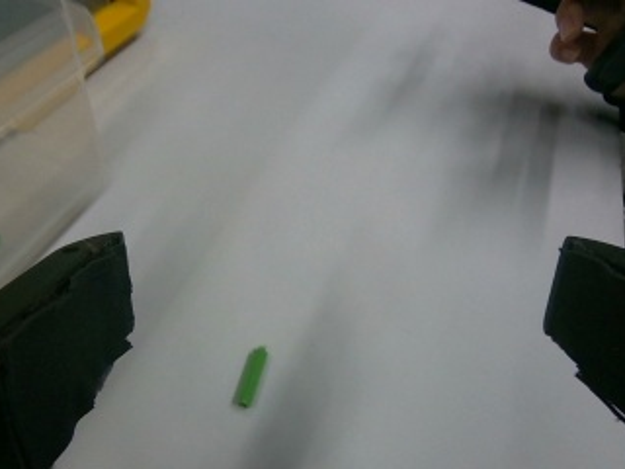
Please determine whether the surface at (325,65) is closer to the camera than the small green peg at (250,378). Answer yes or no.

No

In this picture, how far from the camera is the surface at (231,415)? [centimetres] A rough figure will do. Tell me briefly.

The camera is 17 cm from the surface at (231,415).

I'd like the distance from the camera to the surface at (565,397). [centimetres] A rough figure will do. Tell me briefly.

Estimated at 20 cm.

